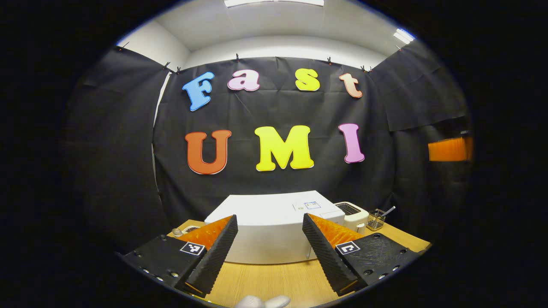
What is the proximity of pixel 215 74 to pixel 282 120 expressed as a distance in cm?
66.1

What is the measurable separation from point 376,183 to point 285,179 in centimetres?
66.5

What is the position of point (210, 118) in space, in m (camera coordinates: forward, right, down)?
(0.766, -0.386, -0.264)

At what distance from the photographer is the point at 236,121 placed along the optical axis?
78.5 cm

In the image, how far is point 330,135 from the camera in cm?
81.9

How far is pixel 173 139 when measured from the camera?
703 millimetres

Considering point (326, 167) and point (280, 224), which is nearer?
point (280, 224)

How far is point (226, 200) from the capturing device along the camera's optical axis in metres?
0.488

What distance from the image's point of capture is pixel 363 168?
0.773 meters

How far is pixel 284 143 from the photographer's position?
800 millimetres

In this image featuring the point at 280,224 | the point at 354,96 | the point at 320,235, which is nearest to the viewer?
the point at 320,235

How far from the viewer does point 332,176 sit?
790 millimetres

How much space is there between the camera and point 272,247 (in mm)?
305

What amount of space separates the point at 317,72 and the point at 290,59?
24.5 centimetres

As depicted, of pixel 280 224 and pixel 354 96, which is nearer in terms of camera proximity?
pixel 280 224

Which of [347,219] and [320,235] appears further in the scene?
[347,219]

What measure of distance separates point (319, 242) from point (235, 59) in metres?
1.239

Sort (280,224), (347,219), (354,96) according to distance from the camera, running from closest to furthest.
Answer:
(280,224) < (347,219) < (354,96)

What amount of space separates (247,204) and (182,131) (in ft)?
2.185

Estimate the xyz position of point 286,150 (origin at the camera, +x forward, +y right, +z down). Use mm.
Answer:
(800, 85, -36)

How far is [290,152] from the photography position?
80.1 cm

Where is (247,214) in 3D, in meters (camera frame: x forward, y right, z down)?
(0.359, -0.071, 0.195)

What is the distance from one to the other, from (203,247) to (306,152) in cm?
79.1
